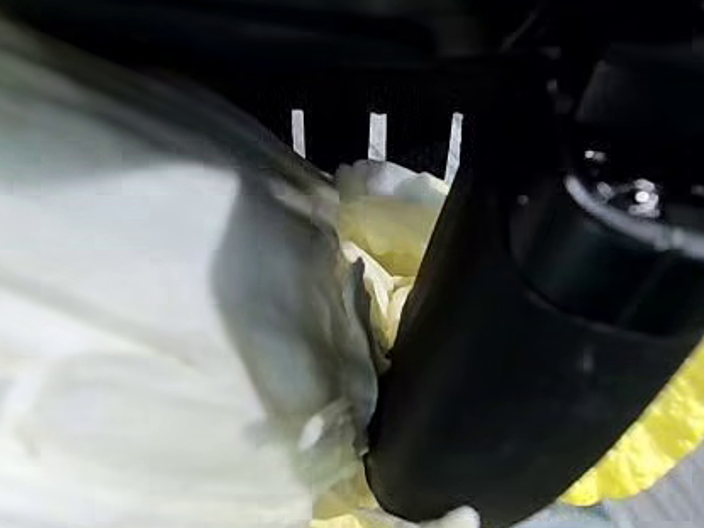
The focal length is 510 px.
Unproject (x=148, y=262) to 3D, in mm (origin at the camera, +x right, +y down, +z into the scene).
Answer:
(-29, 0, 76)

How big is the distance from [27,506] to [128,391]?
0.023 meters

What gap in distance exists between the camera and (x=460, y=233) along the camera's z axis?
0.197 feet

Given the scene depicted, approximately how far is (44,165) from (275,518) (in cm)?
6.3

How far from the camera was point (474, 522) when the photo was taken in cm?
7.9

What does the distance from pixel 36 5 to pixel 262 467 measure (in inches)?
2.66

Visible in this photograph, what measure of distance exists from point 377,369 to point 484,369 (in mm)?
23

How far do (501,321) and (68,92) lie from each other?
64 mm

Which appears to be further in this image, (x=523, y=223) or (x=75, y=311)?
(x=75, y=311)

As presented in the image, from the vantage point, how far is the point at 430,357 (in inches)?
2.68

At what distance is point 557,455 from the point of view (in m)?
0.068

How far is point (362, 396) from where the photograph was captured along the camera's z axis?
8.1cm

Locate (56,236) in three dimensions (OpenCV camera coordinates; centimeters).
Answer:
(-4.0, -0.4, 7.4)

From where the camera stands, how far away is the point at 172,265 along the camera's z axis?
3.00 inches

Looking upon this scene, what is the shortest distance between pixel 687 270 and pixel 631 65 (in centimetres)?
2.1

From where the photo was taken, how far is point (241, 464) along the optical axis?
0.082 meters

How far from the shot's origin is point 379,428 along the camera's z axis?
81 mm

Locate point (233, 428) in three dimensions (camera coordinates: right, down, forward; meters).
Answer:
(-0.017, 0.024, 0.080)

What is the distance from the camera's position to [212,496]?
0.275ft

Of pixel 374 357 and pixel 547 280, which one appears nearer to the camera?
pixel 547 280

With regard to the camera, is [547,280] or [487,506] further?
[487,506]
